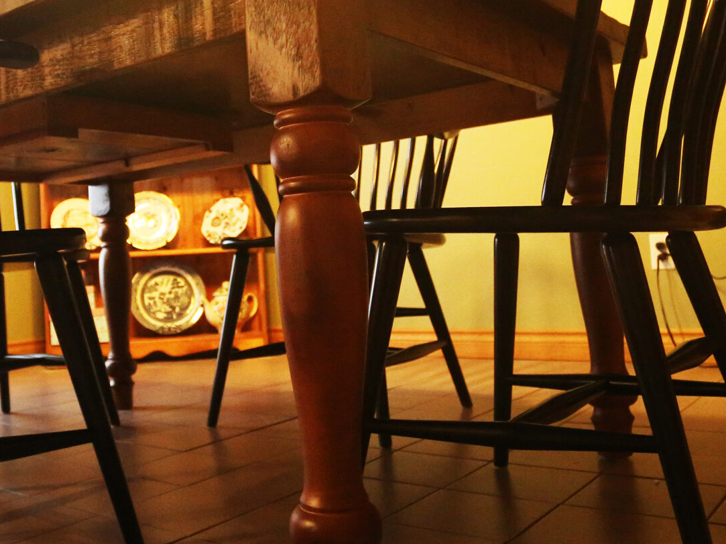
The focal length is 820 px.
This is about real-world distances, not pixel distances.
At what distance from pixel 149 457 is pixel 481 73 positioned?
3.56 ft

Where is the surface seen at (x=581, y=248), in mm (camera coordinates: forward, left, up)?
(1587, -386, 49)

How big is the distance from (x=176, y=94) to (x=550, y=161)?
791 mm

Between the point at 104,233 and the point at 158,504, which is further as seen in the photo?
the point at 104,233

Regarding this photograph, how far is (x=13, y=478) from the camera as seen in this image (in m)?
1.60

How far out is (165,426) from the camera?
6.91ft

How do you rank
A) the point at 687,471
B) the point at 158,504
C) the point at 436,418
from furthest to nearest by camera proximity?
the point at 436,418, the point at 158,504, the point at 687,471

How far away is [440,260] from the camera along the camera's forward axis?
355 centimetres

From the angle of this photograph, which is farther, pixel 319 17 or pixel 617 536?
pixel 617 536

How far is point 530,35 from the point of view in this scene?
1.34 m

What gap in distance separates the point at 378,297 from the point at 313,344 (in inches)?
25.1

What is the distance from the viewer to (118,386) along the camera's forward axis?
2367 mm

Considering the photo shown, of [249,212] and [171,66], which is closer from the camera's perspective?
[171,66]

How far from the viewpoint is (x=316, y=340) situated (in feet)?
2.73

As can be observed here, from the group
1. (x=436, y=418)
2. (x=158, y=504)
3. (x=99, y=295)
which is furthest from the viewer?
(x=99, y=295)

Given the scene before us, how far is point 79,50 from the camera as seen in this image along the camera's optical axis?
1032 millimetres

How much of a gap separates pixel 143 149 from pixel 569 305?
6.26 feet

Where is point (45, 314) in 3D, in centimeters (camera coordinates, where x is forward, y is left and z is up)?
(386, 157, -21)

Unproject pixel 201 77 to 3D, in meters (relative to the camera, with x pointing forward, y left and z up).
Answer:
(1.36, 0.28, 0.34)

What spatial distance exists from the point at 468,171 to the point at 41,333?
215 centimetres

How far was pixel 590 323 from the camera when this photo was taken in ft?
5.25

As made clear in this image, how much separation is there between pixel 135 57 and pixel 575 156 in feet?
3.18

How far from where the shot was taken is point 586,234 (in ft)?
5.03
